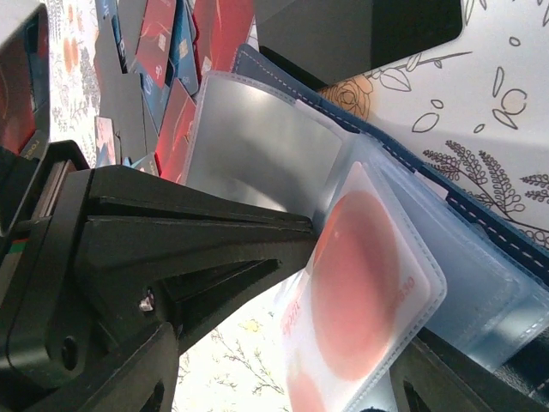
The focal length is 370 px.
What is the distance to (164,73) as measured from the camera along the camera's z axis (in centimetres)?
23.0

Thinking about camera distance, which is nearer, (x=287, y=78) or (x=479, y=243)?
(x=479, y=243)

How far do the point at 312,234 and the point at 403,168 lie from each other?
0.043 m

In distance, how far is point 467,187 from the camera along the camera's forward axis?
100 millimetres

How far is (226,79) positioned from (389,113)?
6.3 centimetres

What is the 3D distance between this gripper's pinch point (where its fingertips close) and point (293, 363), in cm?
4.2

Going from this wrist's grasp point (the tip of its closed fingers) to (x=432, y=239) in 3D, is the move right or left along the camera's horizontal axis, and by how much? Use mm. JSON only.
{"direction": "right", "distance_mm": 40}

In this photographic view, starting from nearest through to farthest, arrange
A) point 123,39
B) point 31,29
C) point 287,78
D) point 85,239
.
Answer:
point 31,29 → point 85,239 → point 287,78 → point 123,39

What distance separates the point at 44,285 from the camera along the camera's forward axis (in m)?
0.095

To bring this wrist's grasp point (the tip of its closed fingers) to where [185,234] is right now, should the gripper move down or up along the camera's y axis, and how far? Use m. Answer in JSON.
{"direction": "up", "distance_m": 0.026}

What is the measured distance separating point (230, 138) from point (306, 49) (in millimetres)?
45

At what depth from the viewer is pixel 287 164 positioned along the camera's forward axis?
0.145 meters

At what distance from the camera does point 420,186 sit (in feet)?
0.344

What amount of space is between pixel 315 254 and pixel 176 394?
0.251 metres

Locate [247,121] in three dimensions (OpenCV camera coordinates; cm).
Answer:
(-1.1, -3.3, 14.5)

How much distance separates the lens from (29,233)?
0.363ft

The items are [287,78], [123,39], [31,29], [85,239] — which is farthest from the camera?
[123,39]

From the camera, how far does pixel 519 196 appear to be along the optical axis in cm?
9.0

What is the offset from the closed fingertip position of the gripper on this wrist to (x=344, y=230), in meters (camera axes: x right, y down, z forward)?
(0.019, -0.027, 0.021)

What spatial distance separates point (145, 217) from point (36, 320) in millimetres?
43

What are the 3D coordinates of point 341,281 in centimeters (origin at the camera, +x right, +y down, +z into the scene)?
(2.1, 2.3, 11.2)

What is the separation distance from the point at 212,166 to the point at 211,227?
42 millimetres

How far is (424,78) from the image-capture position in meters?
0.106

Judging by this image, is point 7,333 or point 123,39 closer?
point 7,333

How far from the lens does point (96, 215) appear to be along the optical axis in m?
0.115

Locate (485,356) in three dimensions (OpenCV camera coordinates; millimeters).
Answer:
(53, 38, 91)

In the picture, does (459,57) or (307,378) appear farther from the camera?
(307,378)
